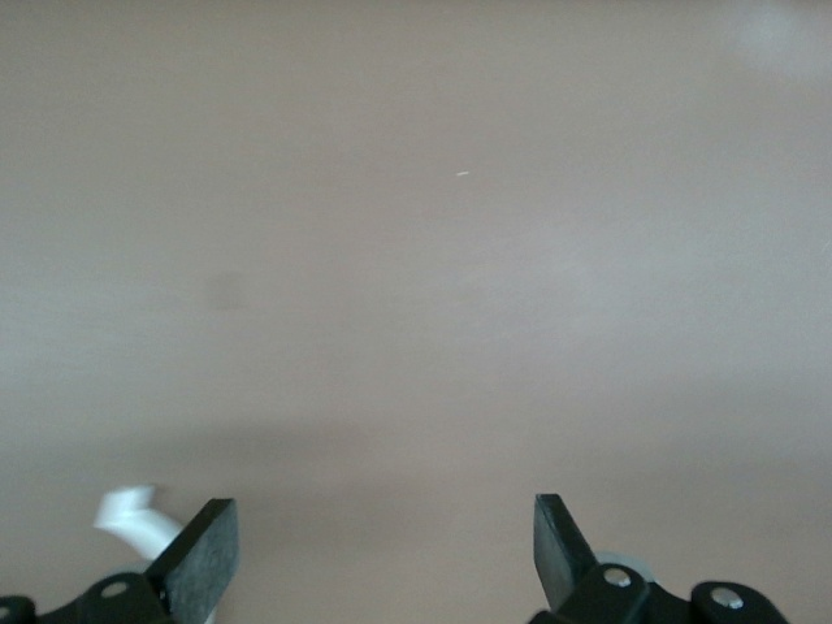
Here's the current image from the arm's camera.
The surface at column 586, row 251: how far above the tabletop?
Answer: 0.0 centimeters
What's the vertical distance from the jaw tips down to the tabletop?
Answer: 24.2 centimeters
